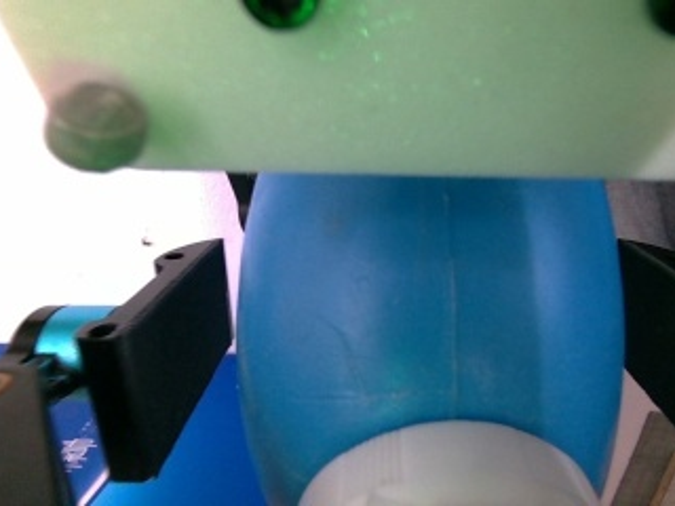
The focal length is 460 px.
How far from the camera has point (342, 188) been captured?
0.220 ft

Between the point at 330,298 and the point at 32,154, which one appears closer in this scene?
the point at 330,298

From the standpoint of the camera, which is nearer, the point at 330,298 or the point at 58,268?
the point at 330,298

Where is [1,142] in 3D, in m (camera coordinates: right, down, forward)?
(-0.206, -0.068, 0.298)

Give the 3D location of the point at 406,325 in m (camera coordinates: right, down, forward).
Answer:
(0.010, 0.010, 0.063)

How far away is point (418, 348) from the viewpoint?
6.2 cm

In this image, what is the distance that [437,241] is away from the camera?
6.4 centimetres

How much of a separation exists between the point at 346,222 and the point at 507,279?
2.4 cm

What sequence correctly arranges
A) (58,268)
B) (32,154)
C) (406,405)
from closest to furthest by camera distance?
(406,405), (32,154), (58,268)

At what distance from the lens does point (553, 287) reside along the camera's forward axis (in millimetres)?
63

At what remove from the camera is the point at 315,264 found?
0.067 meters

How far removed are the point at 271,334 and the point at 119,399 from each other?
1.02 inches

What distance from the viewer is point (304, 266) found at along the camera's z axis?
0.222ft

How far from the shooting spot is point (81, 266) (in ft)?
1.076

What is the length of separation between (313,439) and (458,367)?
2.3 cm

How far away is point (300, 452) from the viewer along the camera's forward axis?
6.5 centimetres

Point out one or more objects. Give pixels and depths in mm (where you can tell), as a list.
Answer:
- white cap [446,469]
- bottle [431,338]: 62 mm

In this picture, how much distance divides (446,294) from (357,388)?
18mm
